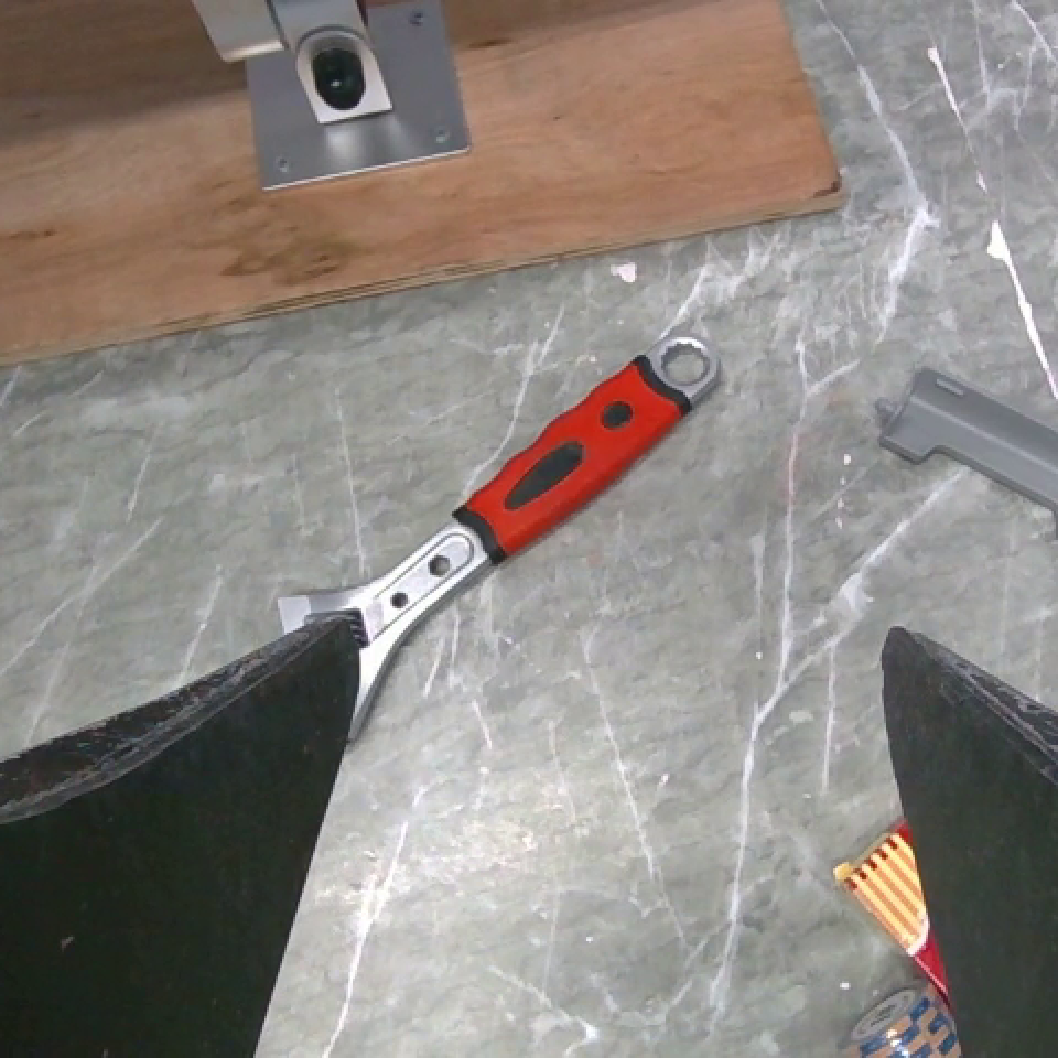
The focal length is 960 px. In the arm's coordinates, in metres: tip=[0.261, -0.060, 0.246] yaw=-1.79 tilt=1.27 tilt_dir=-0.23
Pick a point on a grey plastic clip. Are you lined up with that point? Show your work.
Grey plastic clip: pixel (951, 419)
Going straight down, the gripper lands at: (631, 806)
Offset right in the picture ≈ 0.136 m
Offset up in the picture ≈ 0.162 m
Picture right, in the arm's axes = (cos(yaw), sin(yaw)) = (cos(-1.79), sin(-1.79)) = (-0.217, -0.976)
Picture up, in the arm's axes = (-sin(yaw), cos(yaw)) = (0.976, -0.217)
Move = offset right × picture right + offset up × picture up = 0.136 × (-0.217, -0.976) + 0.162 × (0.976, -0.217) = (0.129, -0.168) m
New position = tip + move = (0.261, -0.060) + (0.129, -0.168) = (0.390, -0.228) m
Distance to move = √(0.129² + (-0.168)²) = 0.212 m
Lined up (within 0.02 m)? 0.212 ≥ 0.02, so no
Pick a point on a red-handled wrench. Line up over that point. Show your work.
Red-handled wrench: pixel (589, 446)
Going straight down, the gripper lands at: (631, 806)
Offset right in the picture ≈ -0.020 m
Offset up in the picture ≈ 0.144 m
Picture right, in the arm's axes = (cos(yaw), sin(yaw)) = (cos(-1.79), sin(-1.79)) = (-0.217, -0.976)
Picture up, in the arm's axes = (-sin(yaw), cos(yaw)) = (0.976, -0.217)
Move = offset right × picture right + offset up × picture up = -0.020 × (-0.217, -0.976) + 0.144 × (0.976, -0.217) = (0.145, -0.012) m
New position = tip + move = (0.261, -0.060) + (0.145, -0.012) = (0.406, -0.072) m
Distance to move = √(0.145² + (-0.012)²) = 0.145 m
Lined up before the move (within 0.02 m)? 0.145 ≥ 0.02, so no
